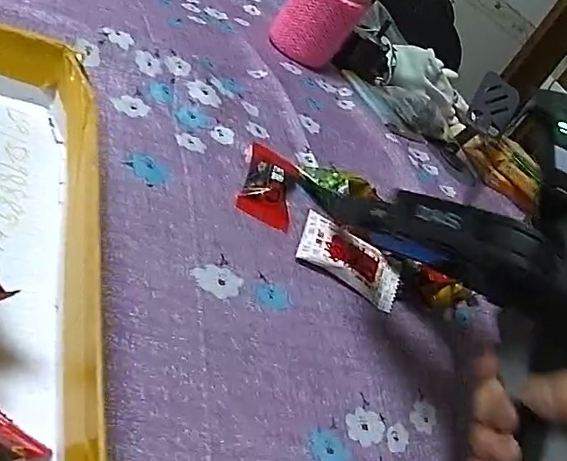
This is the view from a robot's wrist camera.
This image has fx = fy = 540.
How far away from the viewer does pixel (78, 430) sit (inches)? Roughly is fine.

6

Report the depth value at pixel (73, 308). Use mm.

186

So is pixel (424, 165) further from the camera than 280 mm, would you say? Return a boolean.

True

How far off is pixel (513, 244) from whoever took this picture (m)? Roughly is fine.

0.21

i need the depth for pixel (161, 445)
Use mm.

188

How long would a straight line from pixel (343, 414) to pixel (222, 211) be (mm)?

134

